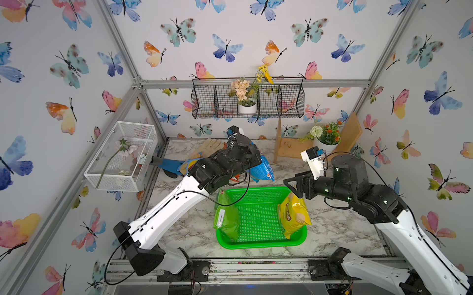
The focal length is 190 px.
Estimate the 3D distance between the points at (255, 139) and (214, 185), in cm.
81.7
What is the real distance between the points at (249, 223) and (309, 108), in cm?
73.1
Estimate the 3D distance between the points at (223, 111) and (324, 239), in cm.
85.4
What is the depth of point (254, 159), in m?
0.579
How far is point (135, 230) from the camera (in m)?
0.401
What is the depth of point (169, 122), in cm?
117.0
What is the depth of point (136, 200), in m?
0.980
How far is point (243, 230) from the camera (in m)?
0.859
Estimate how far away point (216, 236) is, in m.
0.764
